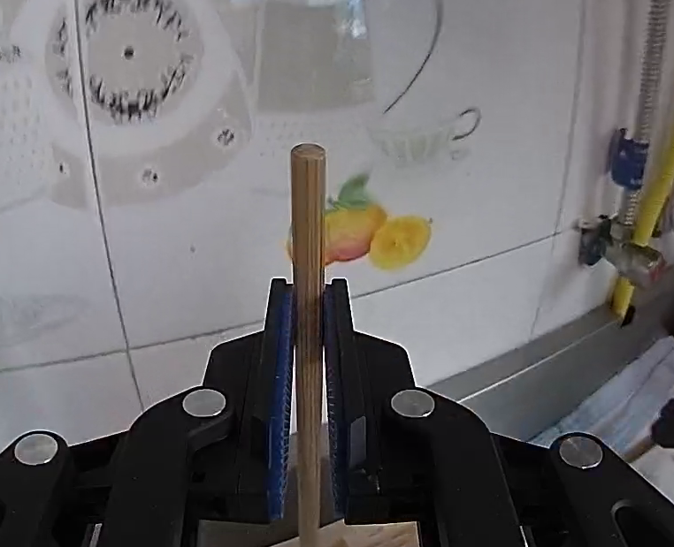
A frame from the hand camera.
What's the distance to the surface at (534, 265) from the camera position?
About 427 millimetres.

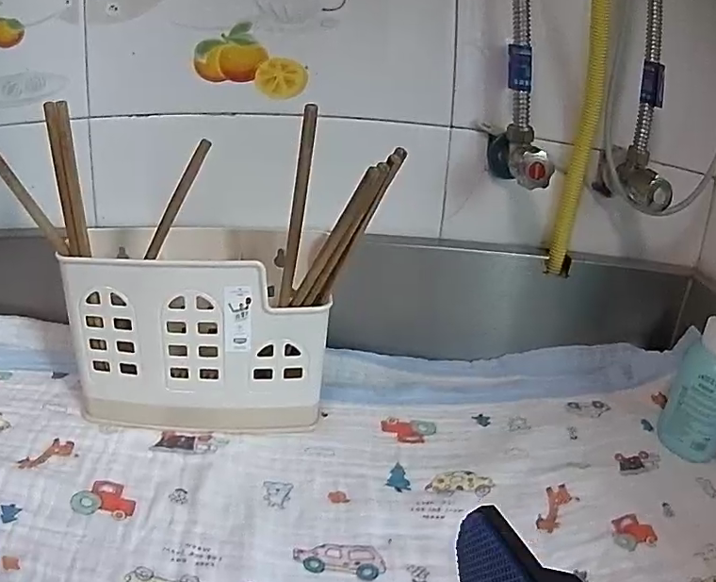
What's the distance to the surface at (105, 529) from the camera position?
About 316 millimetres.

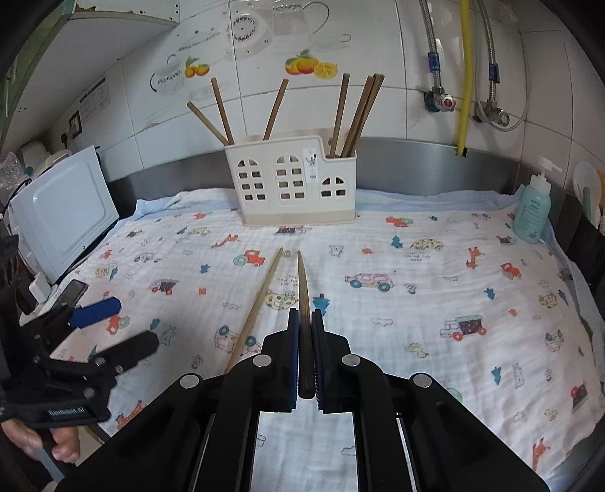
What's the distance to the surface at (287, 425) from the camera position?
About 144 millimetres.

